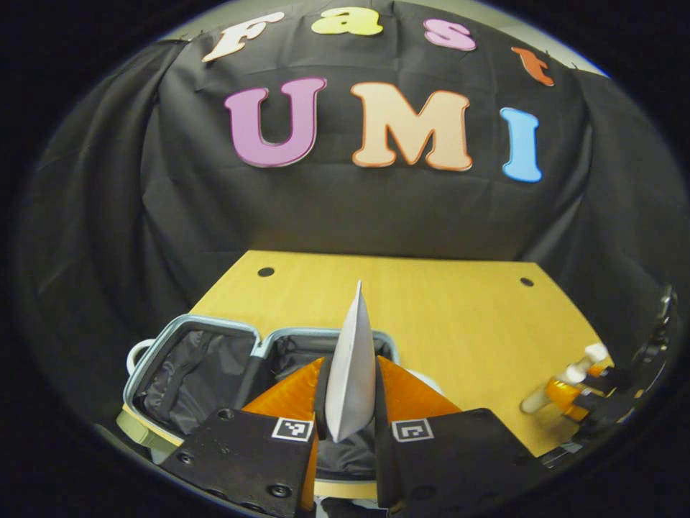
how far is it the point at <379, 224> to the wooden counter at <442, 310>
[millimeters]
328

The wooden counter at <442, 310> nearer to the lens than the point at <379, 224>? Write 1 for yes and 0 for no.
1

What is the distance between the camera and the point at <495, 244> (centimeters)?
65.7

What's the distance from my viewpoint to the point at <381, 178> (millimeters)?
583

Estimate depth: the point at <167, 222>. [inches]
25.8

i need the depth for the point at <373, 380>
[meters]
0.096

